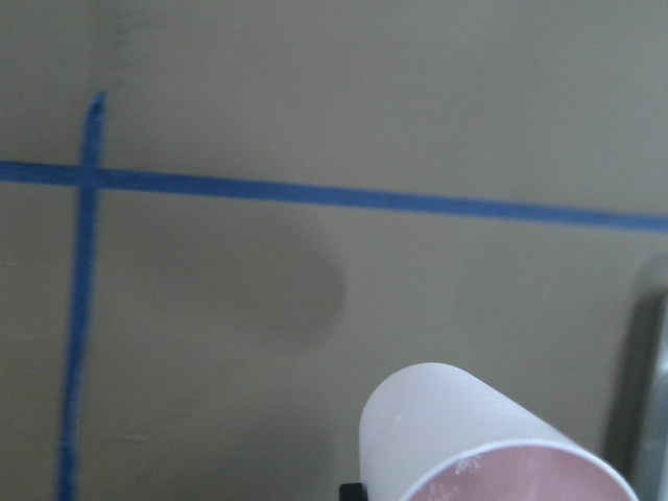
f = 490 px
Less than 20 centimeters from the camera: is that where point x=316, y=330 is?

nope

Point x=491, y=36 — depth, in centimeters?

28 centimeters

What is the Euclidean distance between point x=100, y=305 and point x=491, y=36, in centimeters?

26 centimeters

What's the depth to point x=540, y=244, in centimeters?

30 centimeters

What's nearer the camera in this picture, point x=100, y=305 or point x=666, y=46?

point x=100, y=305

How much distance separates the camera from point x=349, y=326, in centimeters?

28 centimeters

